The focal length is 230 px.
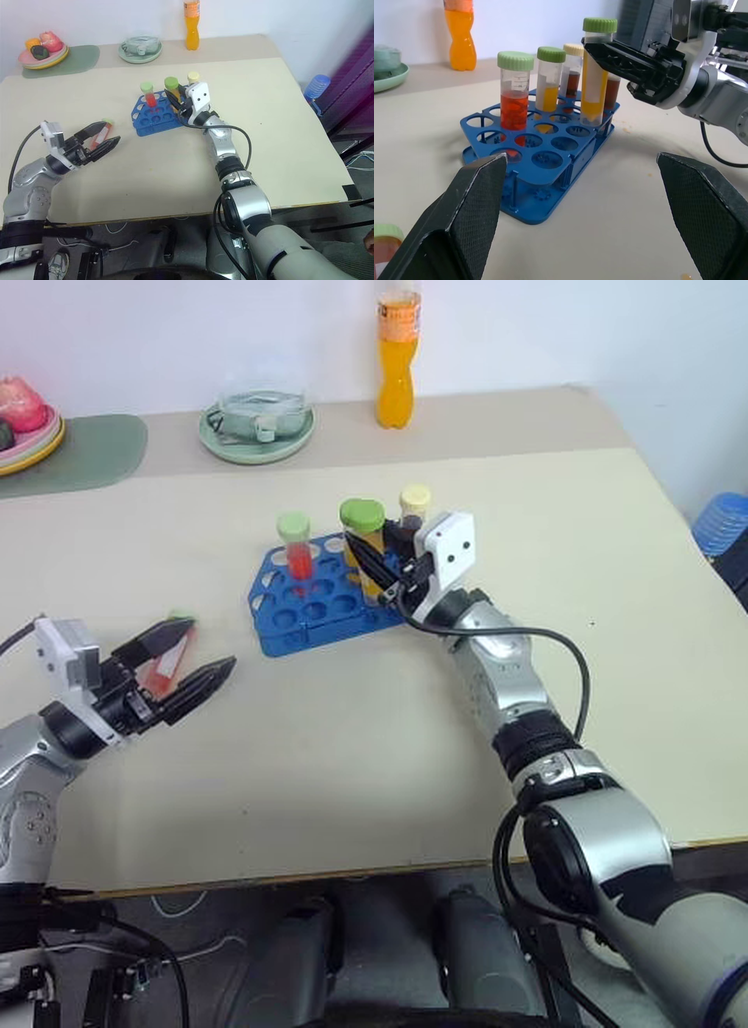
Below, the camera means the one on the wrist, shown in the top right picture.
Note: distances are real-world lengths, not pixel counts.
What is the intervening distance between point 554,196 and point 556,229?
3.8 cm

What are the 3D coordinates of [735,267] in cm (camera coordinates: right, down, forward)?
(4.6, 3.4, 6.1)

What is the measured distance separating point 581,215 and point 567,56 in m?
0.219

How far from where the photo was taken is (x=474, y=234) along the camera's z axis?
0.068 metres

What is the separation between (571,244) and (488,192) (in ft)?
0.410

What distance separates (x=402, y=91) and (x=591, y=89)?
0.356 meters

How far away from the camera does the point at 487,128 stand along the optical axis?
239mm

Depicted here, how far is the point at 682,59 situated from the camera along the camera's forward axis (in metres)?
0.232

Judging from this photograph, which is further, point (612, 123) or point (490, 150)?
point (612, 123)

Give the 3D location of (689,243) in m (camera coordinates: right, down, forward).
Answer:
(0.044, 0.036, 0.079)

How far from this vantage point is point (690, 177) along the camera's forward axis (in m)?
0.078

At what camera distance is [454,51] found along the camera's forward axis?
546 mm

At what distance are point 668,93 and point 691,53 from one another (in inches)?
1.70

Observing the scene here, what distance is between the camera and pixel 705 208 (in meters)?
0.070

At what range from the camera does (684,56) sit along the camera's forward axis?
23.1cm

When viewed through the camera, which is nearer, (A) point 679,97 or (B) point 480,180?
(B) point 480,180

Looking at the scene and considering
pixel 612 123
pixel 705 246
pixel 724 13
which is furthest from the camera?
pixel 612 123

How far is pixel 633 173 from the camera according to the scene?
0.279m

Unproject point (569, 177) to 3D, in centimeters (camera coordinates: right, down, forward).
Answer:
(0.8, 3.8, 22.9)

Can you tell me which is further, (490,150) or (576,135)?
(576,135)

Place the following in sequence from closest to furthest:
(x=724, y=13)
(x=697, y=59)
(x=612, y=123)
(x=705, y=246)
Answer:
1. (x=705, y=246)
2. (x=724, y=13)
3. (x=697, y=59)
4. (x=612, y=123)

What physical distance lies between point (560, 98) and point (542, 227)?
210mm

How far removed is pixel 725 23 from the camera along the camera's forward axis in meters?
0.193
